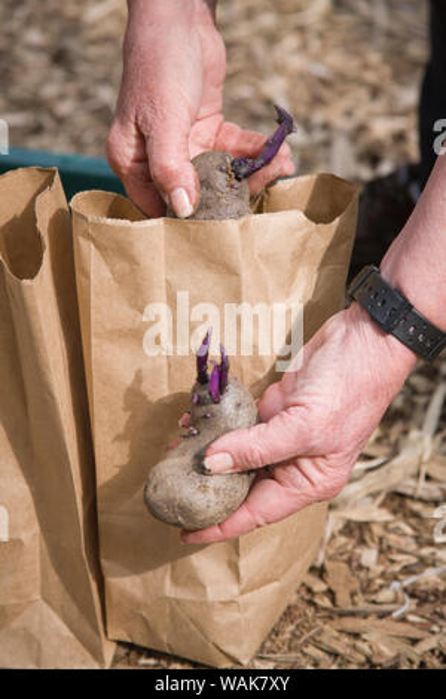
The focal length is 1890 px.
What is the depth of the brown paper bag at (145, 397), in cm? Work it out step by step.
Endpoints: (213, 223), (244, 665)
Actual size ≈ 23.6 cm
Apparent size = √((244 − 213)² + (665 − 223)²) = 443 px
Depth = focal length × actual size ÷ apparent size = 1890 × 23.6 ÷ 443 = 100.7 cm
